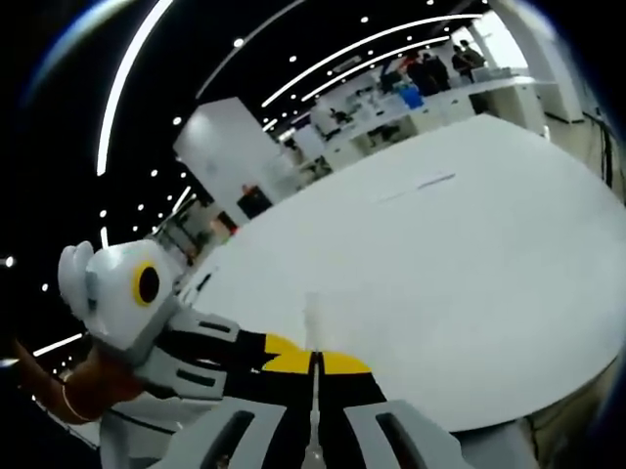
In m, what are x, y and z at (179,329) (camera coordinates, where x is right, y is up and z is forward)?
(-0.103, -0.060, 0.125)

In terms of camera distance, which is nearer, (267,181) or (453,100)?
(453,100)

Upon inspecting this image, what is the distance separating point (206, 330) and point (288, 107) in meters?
5.431

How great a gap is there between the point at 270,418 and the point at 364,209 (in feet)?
2.079

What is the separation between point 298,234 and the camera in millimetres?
791

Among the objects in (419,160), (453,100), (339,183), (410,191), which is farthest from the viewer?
(453,100)

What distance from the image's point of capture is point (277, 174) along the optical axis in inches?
110.47

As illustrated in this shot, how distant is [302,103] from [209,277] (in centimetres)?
479.5

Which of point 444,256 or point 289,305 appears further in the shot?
point 289,305

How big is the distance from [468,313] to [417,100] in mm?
2506

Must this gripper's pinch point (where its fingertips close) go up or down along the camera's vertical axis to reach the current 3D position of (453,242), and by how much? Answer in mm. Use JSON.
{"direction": "up", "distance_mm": 70}

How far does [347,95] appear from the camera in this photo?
12.086ft

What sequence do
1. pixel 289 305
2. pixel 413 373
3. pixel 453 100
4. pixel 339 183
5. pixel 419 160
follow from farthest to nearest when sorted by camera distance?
pixel 453 100
pixel 339 183
pixel 419 160
pixel 289 305
pixel 413 373

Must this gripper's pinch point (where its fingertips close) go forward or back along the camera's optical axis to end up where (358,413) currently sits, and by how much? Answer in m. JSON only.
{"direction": "back", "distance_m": 0.075}

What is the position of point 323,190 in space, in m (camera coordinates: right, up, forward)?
(0.048, 0.321, 1.063)

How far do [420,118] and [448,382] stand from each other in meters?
2.472

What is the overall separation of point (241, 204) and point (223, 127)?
1.145 metres

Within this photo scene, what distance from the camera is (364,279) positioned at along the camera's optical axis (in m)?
0.403

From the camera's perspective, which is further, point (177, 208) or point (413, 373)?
point (177, 208)

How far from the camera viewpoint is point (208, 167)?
2.499 m

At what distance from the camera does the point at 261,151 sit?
8.780ft

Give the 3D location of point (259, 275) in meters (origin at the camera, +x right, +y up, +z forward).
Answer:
(-0.196, -0.088, 0.724)

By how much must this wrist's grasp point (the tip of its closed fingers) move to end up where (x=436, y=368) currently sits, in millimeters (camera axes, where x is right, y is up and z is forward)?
(143, -94, 68)

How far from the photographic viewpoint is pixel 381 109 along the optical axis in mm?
2009

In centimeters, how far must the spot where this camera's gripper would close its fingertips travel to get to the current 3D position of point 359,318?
23.1

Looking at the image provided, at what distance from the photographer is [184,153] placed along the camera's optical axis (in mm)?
2401

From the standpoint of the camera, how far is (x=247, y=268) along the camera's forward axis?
0.856m
